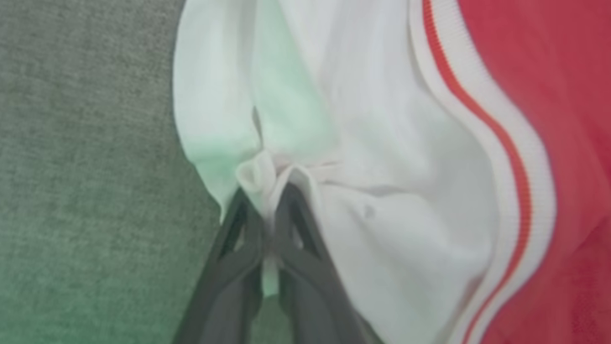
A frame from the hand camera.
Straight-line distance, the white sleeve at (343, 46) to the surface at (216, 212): 2.0 inches.
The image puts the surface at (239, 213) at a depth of 3.3 inches.
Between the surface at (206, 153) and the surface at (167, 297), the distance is 1.3 inches.
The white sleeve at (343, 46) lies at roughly 3.9 inches from the camera.
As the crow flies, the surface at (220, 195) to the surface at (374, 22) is 2.3 inches.
